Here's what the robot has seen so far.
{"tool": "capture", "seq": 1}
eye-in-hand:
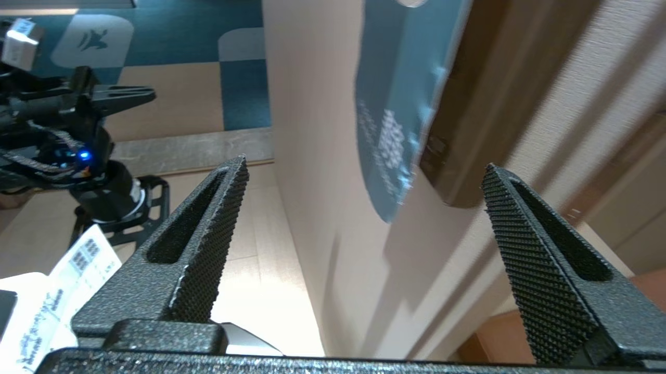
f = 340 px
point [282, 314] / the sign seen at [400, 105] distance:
38.6 inches
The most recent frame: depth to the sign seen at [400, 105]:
5.8 inches
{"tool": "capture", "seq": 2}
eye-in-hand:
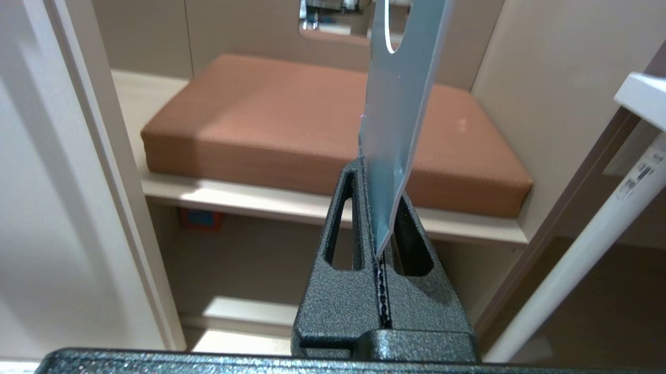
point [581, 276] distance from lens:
21.3 inches
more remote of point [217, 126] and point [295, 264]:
point [295, 264]
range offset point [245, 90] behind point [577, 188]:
7.6 inches
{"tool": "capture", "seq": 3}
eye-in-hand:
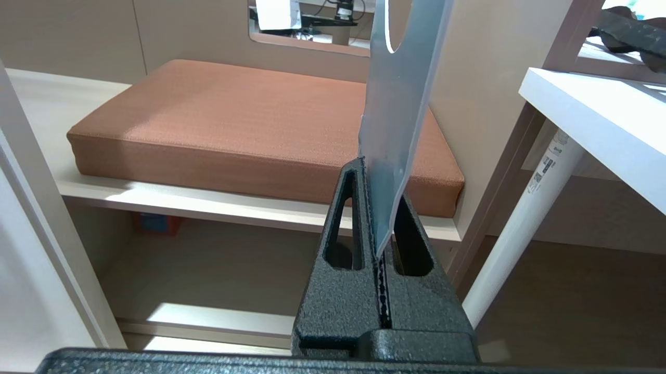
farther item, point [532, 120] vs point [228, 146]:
point [228, 146]
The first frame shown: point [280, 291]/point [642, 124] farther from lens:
point [280, 291]
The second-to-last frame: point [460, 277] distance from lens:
33.7 inches
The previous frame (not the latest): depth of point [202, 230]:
37.9 inches
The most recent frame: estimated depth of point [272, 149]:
22.6 inches
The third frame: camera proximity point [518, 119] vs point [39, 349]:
point [518, 119]
